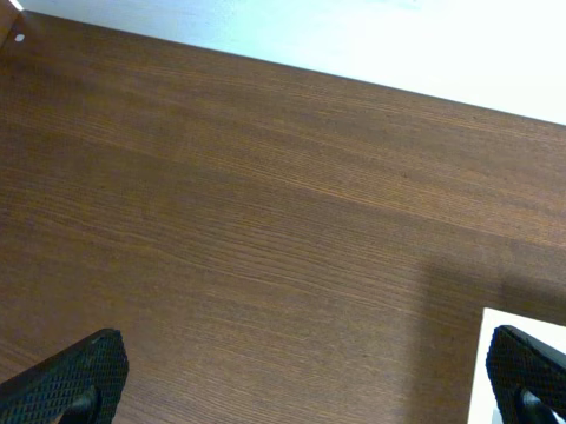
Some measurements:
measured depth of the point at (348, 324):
37.3 centimetres.
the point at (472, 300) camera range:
37.2 centimetres.
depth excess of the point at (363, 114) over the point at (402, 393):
8.3 centimetres.
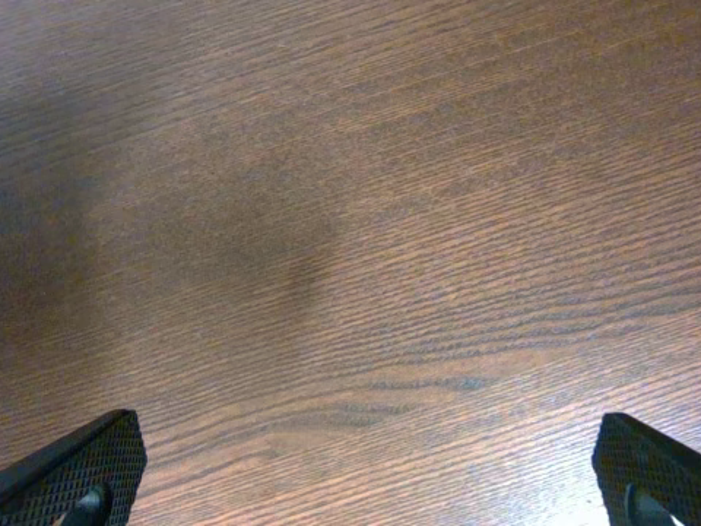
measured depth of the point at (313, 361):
21.6 centimetres.
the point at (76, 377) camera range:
22.1 centimetres.
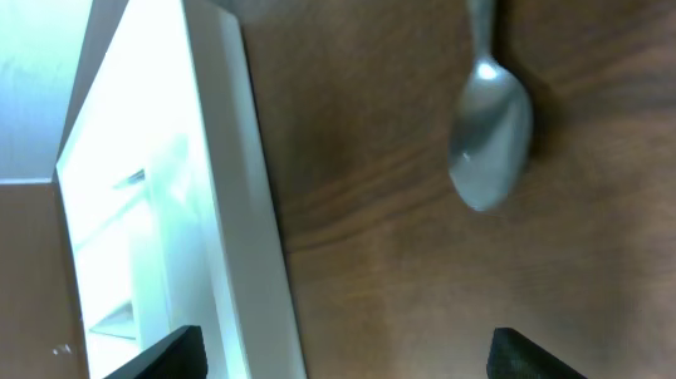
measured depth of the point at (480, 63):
12.8 centimetres.
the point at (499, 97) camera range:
11.9 centimetres.
